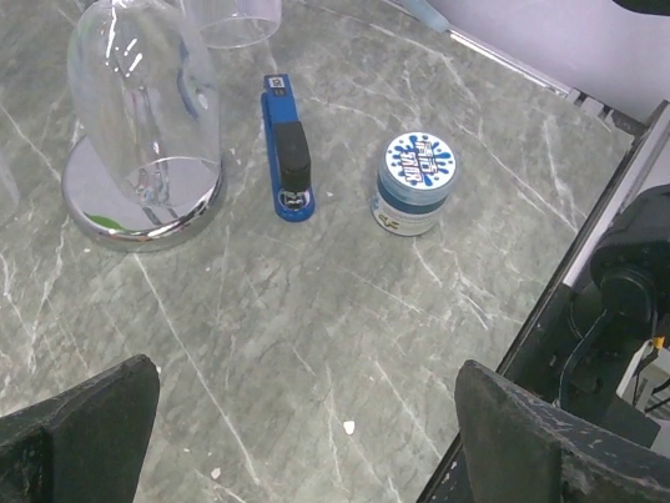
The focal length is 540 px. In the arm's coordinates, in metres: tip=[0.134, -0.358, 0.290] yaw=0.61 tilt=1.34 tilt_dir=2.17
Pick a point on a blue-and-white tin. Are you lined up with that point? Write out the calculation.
Blue-and-white tin: at (419, 161)
Where the gripper would land if lowered vertically: (294, 491)
Gap right in the picture: about 0.091 m
Gap up in the picture: about 0.251 m
Picture right, in the arm's axes = (cos(yaw), sin(yaw)) = (cos(0.61), sin(0.61)) = (0.820, 0.573)
Picture up, in the arm's axes = (-sin(yaw), cos(yaw)) = (-0.573, 0.820)
Move = gap right * picture right + gap up * picture up = 0.091 * (0.820, 0.573) + 0.251 * (-0.573, 0.820) = (-0.069, 0.258) m
Goal = tip + move = (0.134, -0.358) + (-0.069, 0.258) = (0.065, -0.100) m
Length of the move = sqrt((-0.069)^2 + 0.258^2) = 0.267 m
Lined up (within 0.02 m)? 0.267 >= 0.02, so no
